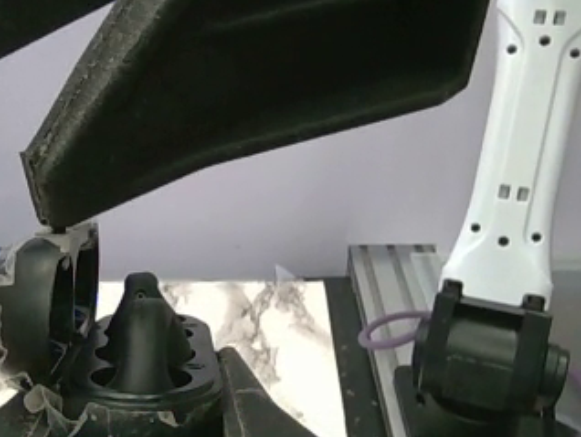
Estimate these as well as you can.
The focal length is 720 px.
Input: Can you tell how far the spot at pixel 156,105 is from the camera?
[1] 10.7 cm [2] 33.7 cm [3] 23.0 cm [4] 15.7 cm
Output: 1
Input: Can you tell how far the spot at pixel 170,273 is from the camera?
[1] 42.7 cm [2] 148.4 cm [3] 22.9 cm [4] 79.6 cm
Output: 4
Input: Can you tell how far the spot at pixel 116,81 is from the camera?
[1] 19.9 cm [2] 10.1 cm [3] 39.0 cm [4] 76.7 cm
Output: 2
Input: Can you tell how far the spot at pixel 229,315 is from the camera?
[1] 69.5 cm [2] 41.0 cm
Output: 1
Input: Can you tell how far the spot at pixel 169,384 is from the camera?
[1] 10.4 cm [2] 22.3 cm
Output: 1
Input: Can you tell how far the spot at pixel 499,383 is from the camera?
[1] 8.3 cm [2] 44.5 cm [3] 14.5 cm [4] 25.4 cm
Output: 2
